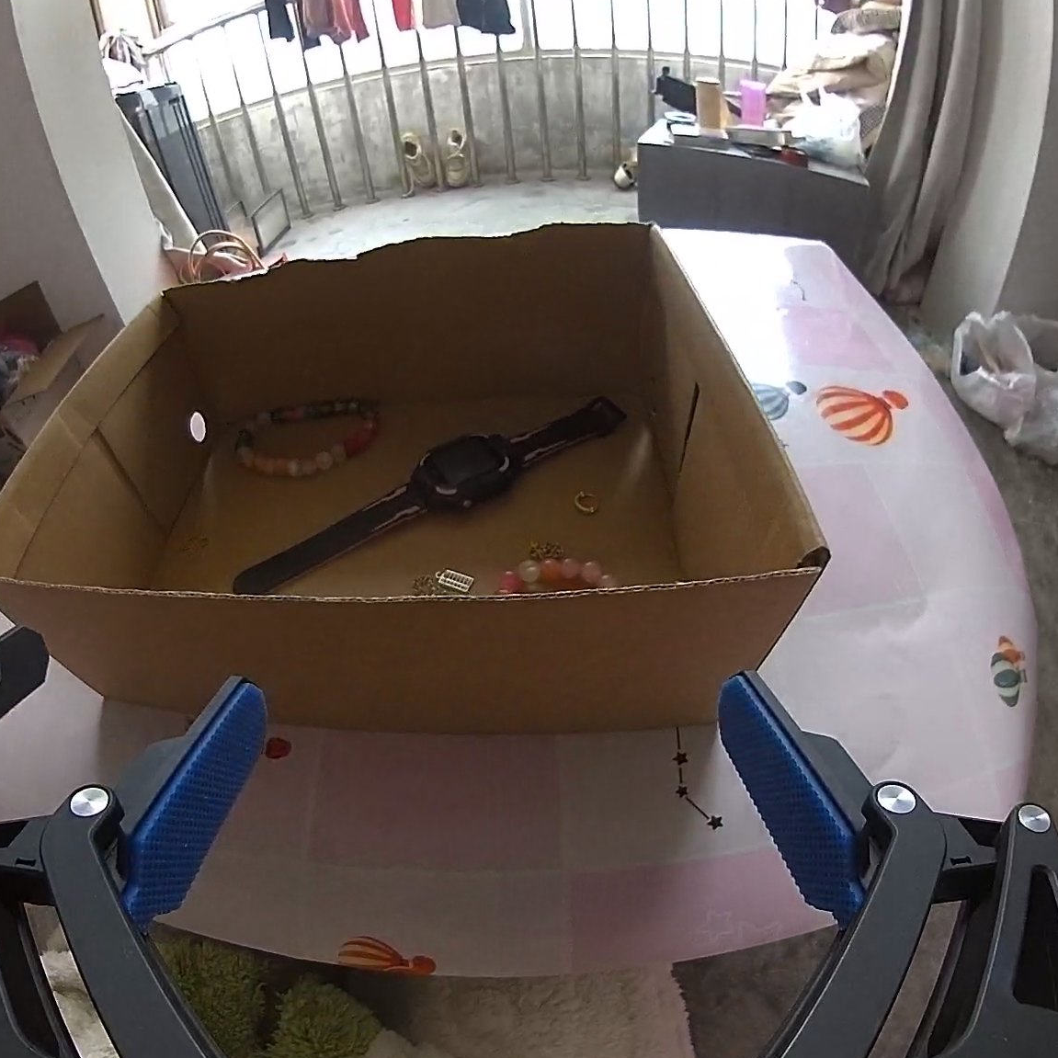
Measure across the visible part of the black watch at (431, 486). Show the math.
True size ≈ 20.9 cm
Edge pixels: (289, 547), (617, 407)
Size in pixels = √((617 − 289)² + (547 − 407)²) = 357 px
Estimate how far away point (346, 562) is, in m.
0.29
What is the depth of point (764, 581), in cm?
12.4
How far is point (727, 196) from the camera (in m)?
1.04
